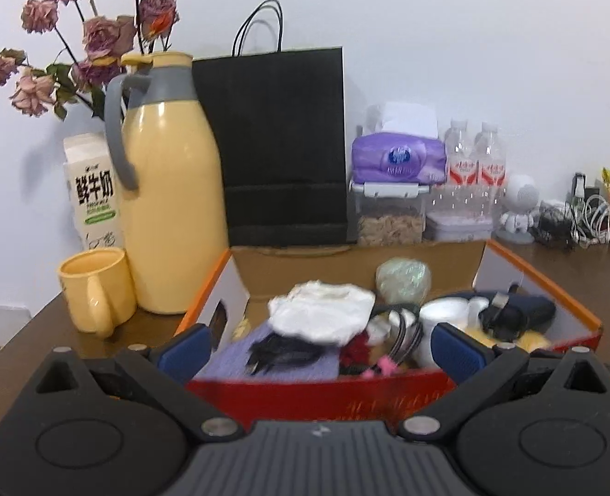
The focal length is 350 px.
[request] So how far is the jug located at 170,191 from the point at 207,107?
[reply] The 3D distance between the jug located at 170,191 and the point at 207,107 comes to 18.8 cm.
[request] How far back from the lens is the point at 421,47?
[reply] Along the camera's viewing axis, the point at 421,47 is 53.5 cm out.
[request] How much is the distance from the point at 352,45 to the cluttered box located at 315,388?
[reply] The direct distance between the point at 352,45 and the cluttered box located at 315,388 works out to 56.7 cm.
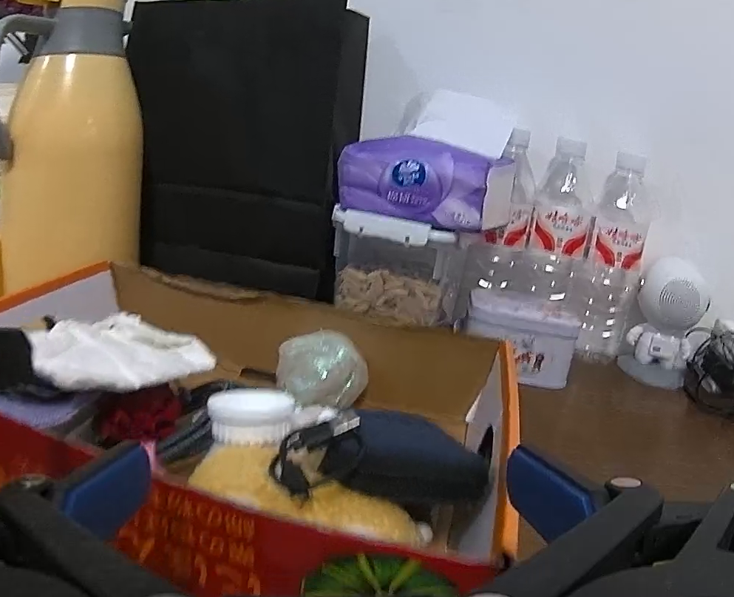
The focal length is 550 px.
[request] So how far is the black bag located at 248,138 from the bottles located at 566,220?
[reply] The 3D distance between the black bag located at 248,138 and the bottles located at 566,220 comes to 32.7 cm.
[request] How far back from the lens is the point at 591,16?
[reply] Along the camera's viewing axis, the point at 591,16 is 51.4 cm out.
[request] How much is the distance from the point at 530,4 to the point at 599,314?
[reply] The direct distance between the point at 530,4 and the point at 599,314 works out to 34.6 cm.
